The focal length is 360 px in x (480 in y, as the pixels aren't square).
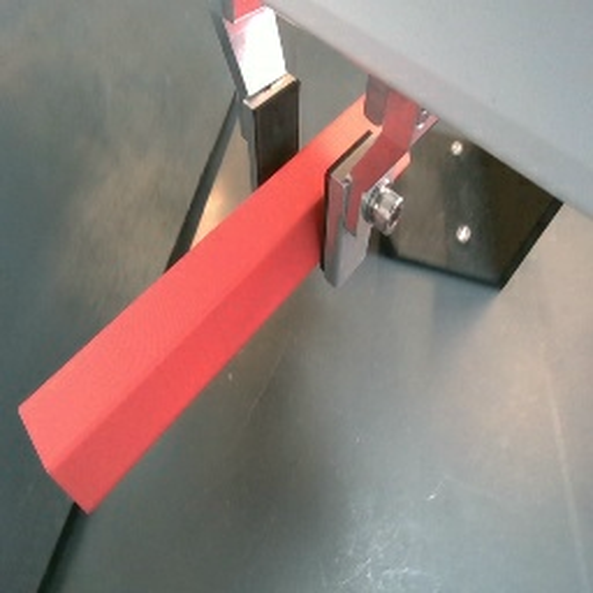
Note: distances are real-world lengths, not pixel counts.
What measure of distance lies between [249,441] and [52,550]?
0.310ft

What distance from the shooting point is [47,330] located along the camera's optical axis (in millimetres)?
172

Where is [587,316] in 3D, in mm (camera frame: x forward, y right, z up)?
(252, 209, -10)

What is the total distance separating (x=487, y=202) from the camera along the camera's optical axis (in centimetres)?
28.0

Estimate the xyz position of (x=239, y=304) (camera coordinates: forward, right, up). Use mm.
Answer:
(126, -17, -2)

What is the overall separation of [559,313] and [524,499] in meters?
0.111

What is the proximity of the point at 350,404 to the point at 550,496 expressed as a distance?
113 millimetres

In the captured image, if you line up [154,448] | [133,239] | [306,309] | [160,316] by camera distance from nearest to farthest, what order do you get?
[160,316]
[154,448]
[133,239]
[306,309]

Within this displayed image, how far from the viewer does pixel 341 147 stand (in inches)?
5.76

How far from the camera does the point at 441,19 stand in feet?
0.198

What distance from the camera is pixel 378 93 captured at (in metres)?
0.119

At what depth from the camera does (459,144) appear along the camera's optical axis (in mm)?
304

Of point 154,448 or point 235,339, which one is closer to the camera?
point 235,339

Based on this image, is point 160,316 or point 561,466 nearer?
point 160,316

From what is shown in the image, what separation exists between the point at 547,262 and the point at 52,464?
12.47 inches

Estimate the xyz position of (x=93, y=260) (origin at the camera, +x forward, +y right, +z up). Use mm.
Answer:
(195, -106, 15)

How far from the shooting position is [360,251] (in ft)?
0.501

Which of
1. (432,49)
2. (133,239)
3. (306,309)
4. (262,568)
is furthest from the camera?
(306,309)

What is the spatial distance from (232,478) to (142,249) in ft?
0.376

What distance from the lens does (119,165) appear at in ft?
0.713

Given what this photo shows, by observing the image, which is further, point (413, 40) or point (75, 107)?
point (75, 107)

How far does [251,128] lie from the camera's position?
143mm
